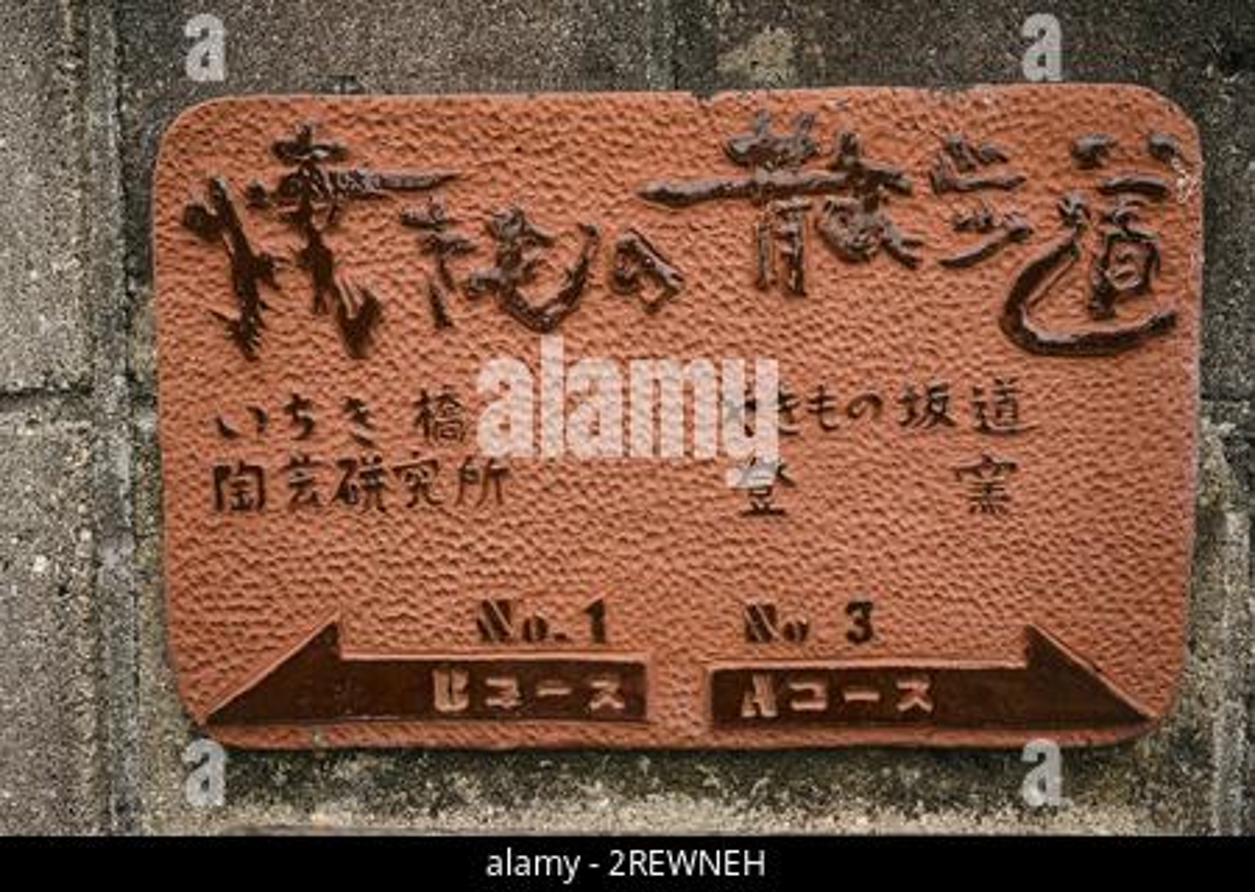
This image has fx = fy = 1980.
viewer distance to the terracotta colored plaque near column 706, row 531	802 mm
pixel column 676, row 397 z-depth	798 mm
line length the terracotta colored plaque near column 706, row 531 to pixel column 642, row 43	200 mm
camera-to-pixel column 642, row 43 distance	806 mm
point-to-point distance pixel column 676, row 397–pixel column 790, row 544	76 mm
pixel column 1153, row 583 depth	797 mm
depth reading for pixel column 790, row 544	800 mm
